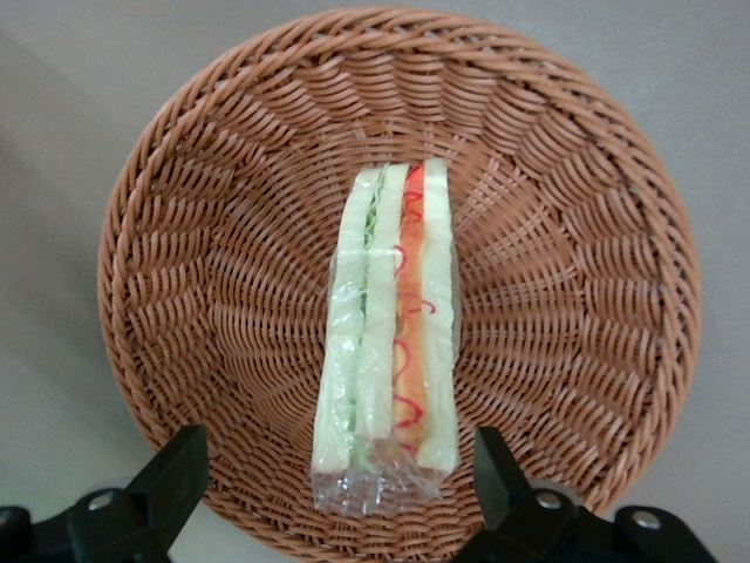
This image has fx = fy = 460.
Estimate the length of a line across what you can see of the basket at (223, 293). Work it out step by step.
True span ~ 28.7 cm
Opposite edges: (112, 370), (676, 194)
Span in the image = sqrt((676 - 112)**2 + (370 - 194)**2) = 591 px
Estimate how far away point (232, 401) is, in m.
0.288
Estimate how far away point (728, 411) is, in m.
0.259
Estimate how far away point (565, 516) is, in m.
0.099
